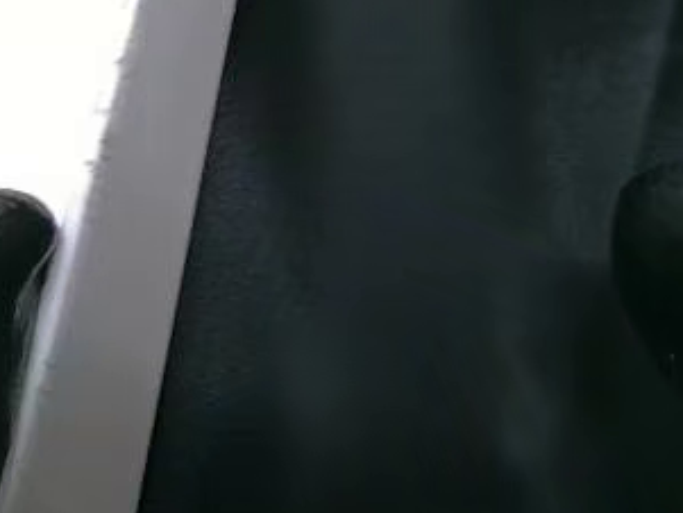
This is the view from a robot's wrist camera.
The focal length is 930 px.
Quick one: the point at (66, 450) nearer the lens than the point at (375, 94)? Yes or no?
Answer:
Yes
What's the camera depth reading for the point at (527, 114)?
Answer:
Estimated at 134 millimetres.
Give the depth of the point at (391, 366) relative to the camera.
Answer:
About 121 millimetres from the camera.
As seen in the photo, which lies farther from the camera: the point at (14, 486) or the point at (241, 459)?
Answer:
It's the point at (241, 459).
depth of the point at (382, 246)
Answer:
Somewhere near 129 millimetres.
